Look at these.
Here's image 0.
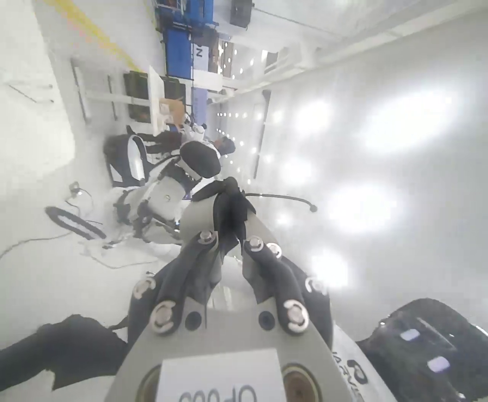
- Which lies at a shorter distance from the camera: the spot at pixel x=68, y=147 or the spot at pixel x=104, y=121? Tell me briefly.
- Closer: the spot at pixel x=68, y=147
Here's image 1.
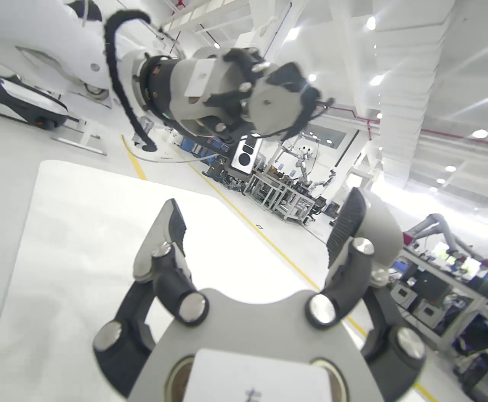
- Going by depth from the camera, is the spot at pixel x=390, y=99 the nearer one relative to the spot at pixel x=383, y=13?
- No.
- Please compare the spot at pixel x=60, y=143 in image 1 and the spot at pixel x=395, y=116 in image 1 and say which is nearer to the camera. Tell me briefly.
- Closer: the spot at pixel x=60, y=143 in image 1
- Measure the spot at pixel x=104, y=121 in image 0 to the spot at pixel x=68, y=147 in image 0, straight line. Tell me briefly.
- Best guess: 1998 mm.
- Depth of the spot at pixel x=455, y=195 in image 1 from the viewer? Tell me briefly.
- Approximately 5426 mm.
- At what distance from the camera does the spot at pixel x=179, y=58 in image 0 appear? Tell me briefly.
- Around 4989 mm.
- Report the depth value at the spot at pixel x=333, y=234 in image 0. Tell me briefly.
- 4343 mm, roughly.
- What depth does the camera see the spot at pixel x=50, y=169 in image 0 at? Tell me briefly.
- The spot at pixel x=50, y=169 in image 0 sits about 349 mm away.
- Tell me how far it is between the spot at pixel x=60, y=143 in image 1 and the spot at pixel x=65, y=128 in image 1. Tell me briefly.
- ~541 mm
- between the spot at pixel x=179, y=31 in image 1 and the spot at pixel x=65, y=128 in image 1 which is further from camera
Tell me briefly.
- The spot at pixel x=179, y=31 in image 1 is further away.
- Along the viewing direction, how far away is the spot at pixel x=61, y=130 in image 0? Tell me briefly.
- It's about 383 mm away.
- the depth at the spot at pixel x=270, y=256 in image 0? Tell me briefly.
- I'd estimate 86 mm.
